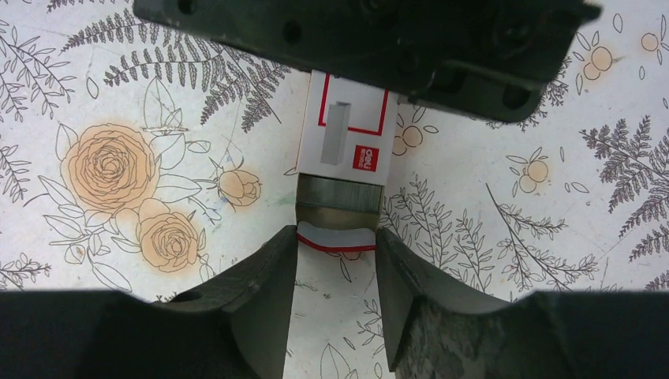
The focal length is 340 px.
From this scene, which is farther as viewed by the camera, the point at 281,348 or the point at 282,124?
the point at 282,124

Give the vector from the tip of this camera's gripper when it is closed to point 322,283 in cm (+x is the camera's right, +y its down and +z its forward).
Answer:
(-0.6, 2.3, 0.6)

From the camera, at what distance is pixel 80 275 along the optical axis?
150 mm

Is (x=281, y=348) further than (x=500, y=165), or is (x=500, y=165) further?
(x=500, y=165)

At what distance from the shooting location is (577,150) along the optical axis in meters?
0.157

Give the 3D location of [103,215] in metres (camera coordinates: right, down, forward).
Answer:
(-0.104, 0.010, 0.150)

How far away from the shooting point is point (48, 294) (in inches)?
1.35

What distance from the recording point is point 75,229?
0.150m

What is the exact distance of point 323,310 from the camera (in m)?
0.155

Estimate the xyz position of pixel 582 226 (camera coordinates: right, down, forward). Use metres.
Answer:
(0.115, 0.015, 0.159)

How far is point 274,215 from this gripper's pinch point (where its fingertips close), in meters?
0.029

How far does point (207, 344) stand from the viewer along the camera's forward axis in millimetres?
51

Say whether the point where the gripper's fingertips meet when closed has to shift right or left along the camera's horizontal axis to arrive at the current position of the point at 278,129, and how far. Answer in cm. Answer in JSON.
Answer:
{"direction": "left", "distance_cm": 2.5}

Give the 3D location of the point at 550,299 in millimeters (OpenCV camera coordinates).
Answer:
(21, 10, 33)

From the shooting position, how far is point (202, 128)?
0.494ft

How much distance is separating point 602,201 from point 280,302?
0.155 m

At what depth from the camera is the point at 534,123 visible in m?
0.156

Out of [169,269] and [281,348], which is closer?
[281,348]

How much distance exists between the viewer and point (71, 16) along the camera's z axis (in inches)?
5.77

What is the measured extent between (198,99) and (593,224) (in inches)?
7.50

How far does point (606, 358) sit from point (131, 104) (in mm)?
174

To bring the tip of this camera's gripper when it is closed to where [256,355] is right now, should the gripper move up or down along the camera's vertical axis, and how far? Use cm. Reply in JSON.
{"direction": "down", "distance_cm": 1.7}

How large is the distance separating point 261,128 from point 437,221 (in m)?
0.090

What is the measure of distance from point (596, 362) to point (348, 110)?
0.404ft

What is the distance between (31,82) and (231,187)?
9.7cm
